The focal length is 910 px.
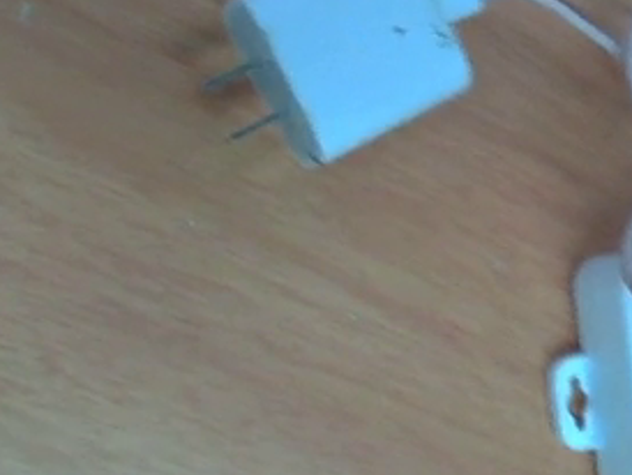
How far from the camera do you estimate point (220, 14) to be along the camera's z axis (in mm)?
224

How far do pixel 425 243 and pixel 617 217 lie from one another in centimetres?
6.1

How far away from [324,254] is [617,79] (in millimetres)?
102

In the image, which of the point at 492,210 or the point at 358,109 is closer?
the point at 358,109

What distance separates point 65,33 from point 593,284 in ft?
0.475

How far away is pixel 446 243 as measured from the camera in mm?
240

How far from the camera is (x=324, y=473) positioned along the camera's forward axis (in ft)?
0.756

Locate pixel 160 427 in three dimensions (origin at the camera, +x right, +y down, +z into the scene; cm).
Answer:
(-3.6, 4.5, 21.9)

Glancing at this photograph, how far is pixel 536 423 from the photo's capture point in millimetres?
247

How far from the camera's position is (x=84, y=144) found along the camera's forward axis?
21.5 centimetres

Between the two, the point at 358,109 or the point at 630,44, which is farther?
the point at 630,44

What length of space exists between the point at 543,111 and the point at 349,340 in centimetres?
8.4

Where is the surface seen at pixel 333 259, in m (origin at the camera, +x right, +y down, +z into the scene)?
(0.005, 0.006, 0.231)

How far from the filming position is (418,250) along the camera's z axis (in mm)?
238

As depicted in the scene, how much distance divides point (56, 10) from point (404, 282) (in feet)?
0.343

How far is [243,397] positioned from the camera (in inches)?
8.85

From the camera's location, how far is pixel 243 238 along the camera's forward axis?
8.86 inches

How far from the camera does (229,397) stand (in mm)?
224

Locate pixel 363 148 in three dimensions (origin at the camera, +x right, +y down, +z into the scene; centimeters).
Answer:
(1.3, -2.3, 23.4)

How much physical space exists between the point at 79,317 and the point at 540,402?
12.4 cm
